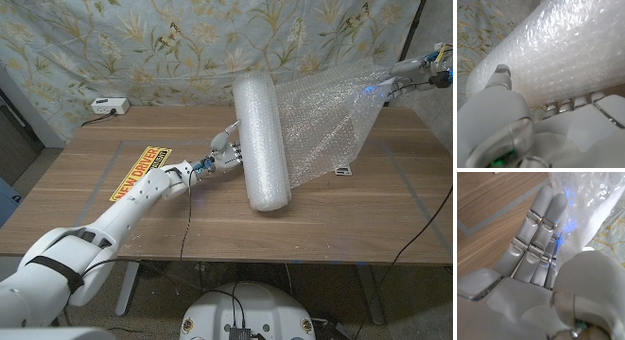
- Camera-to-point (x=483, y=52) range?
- Somewhere near 55.7 cm.
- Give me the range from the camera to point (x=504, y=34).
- Maybe 74.5 cm.
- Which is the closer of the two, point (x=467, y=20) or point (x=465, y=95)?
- That would be point (x=465, y=95).
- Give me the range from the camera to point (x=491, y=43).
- About 62.4 cm from the camera.
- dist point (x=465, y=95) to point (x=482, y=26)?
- Somewhere around 45.2 cm.
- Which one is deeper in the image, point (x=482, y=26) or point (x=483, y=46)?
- point (x=482, y=26)
